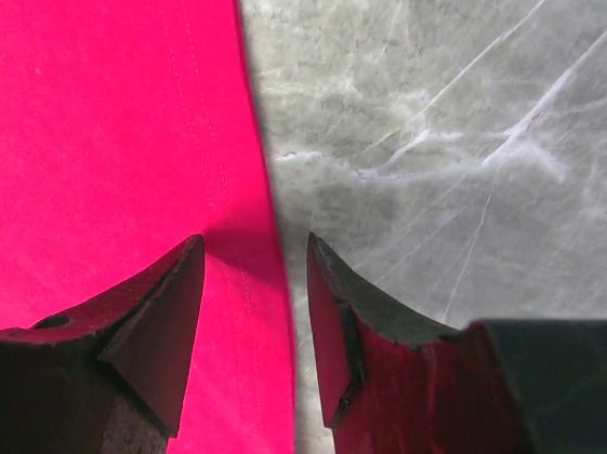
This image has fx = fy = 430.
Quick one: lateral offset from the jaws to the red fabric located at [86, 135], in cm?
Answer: Should be 5.8 cm to the left.
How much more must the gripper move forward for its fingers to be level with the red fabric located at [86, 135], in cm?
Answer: About 2.7 cm, forward only.
